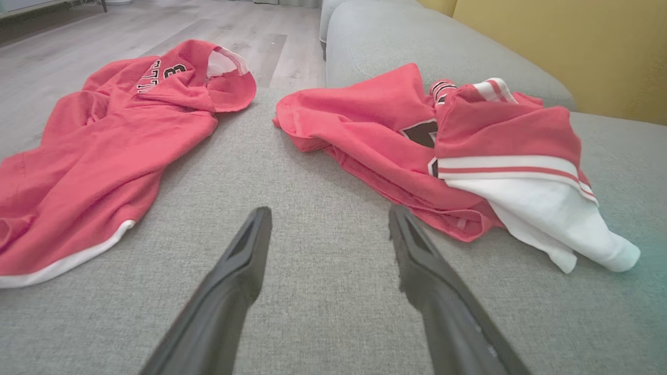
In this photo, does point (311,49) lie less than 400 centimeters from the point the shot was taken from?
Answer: yes
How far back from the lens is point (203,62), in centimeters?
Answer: 35.5
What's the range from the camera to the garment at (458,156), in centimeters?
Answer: 21.3
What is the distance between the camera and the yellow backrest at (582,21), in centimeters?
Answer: 75.5
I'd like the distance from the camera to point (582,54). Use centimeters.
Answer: 74.6
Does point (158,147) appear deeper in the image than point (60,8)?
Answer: no
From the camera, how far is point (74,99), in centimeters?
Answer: 27.1
